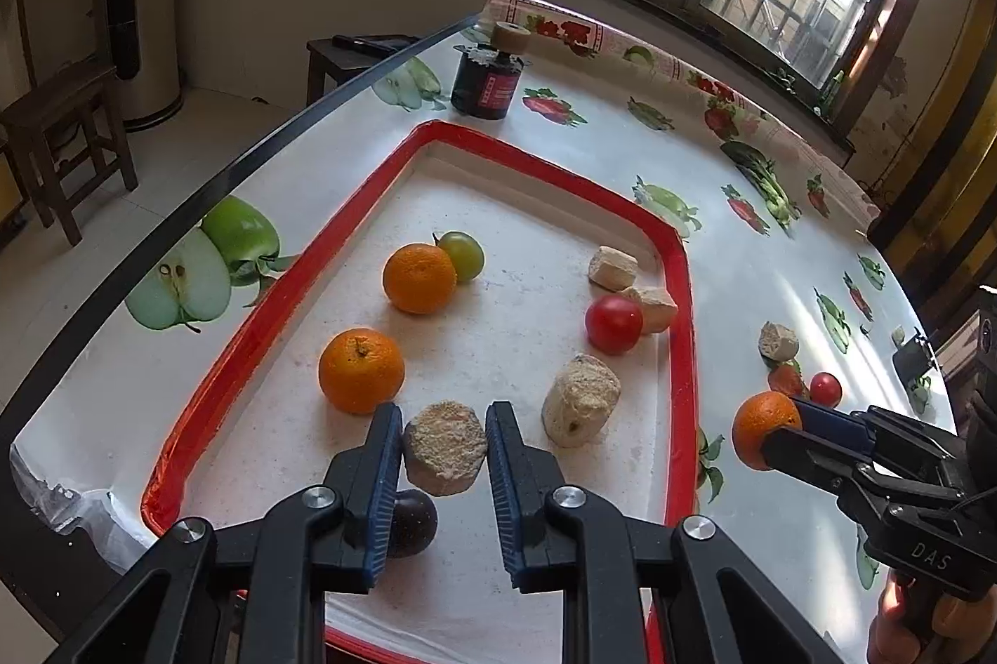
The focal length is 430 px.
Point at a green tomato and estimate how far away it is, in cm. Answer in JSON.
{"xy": [464, 256], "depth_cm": 22.9}
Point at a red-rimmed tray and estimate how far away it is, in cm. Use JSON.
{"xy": [224, 364], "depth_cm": 14.9}
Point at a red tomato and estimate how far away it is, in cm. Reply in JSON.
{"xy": [613, 324], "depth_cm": 21.8}
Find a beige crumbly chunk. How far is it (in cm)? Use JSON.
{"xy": [444, 455], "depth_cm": 11.2}
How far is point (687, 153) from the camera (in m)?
0.47
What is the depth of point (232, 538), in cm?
7.0
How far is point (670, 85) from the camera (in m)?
0.54
